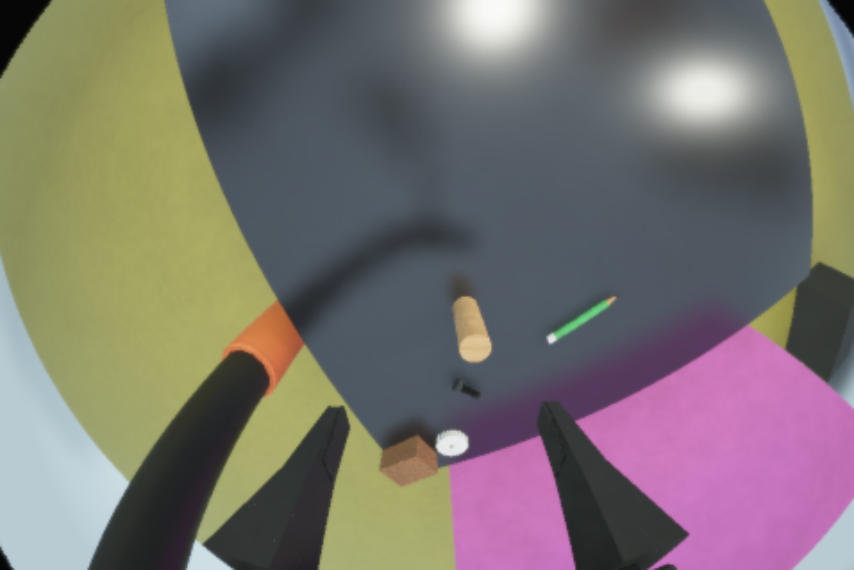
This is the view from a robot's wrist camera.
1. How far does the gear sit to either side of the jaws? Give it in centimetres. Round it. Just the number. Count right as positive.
2
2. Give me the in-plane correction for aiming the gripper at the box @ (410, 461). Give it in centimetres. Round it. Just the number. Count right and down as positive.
-4, 24
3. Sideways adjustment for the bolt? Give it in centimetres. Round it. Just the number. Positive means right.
3
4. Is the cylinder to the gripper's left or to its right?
right
